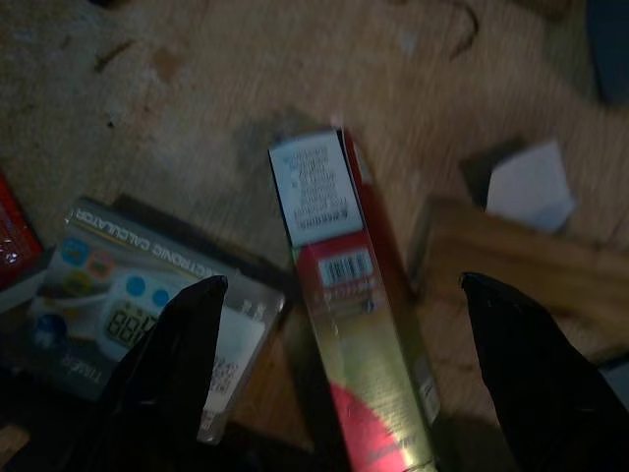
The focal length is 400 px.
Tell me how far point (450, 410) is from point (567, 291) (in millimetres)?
66

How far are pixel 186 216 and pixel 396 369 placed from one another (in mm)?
111

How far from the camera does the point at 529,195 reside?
0.514 feet

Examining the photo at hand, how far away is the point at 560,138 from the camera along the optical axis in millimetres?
165

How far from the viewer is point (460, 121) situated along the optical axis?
17.2cm

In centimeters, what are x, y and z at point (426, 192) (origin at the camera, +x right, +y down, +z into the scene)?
(4.9, -1.7, 16.9)

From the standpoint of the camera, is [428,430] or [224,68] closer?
[428,430]

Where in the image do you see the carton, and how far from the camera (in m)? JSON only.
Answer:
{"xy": [345, 324], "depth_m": 0.144}

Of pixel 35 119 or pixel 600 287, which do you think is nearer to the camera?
pixel 600 287

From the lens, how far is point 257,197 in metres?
0.175

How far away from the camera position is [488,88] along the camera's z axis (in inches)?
6.69

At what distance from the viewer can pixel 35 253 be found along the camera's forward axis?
0.182 m

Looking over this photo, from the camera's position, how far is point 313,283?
0.148 m

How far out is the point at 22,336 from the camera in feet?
0.555

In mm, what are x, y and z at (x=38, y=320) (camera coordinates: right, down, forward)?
(-119, 38, 169)

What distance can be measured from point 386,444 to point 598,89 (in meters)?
0.168

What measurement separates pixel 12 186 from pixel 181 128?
0.092m

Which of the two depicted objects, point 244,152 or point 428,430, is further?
point 244,152
